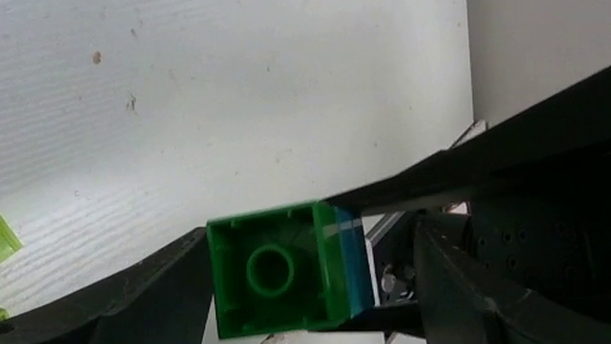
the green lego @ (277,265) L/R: Left
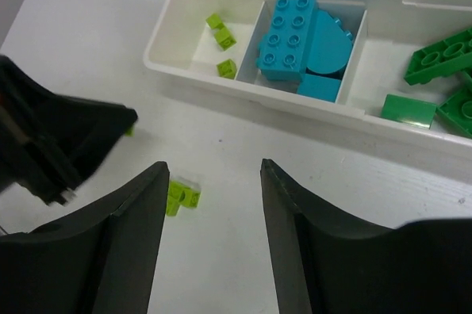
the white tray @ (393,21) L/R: Right
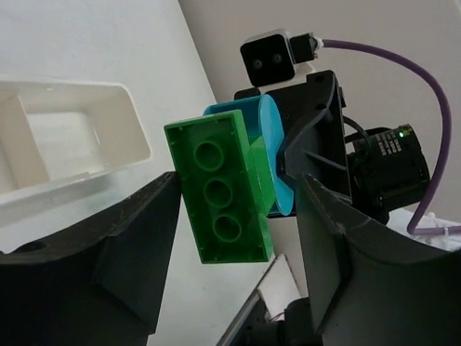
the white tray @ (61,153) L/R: Left
